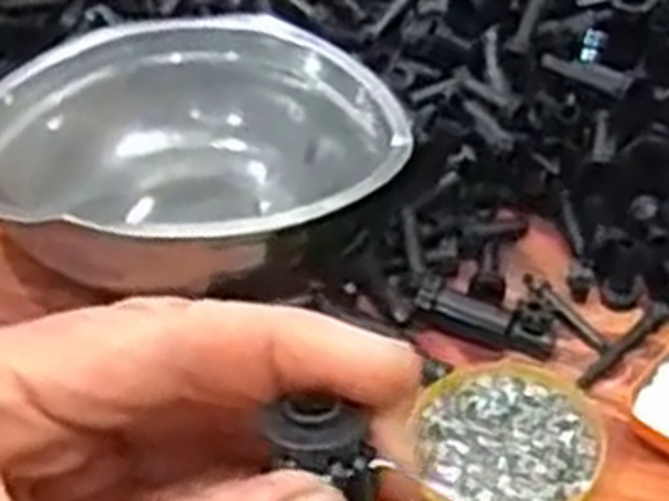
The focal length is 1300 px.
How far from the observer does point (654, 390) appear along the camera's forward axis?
1.836ft

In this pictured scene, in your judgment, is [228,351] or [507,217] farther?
[507,217]

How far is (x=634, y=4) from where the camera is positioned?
2.278 feet

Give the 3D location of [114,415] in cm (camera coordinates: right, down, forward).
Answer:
(-3.9, 3.0, 23.4)

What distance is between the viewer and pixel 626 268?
614 mm

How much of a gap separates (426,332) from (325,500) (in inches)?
15.60

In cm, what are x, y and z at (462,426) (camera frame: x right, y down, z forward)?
(5.6, 7.8, 56.4)

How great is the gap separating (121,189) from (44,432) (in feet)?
1.551

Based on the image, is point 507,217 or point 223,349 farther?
point 507,217

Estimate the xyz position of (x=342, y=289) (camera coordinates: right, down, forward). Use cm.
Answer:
(0.4, 1.9, 62.4)

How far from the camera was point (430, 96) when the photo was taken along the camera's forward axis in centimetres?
69.9

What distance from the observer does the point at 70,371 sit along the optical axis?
227 mm

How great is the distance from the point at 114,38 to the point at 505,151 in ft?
0.702

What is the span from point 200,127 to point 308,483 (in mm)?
491

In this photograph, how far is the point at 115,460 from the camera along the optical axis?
25.7cm

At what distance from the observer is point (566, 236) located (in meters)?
0.655

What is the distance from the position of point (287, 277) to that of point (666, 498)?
0.674 feet

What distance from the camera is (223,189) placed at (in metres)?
0.701

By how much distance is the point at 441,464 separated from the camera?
549mm

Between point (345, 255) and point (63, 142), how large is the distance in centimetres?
16.5
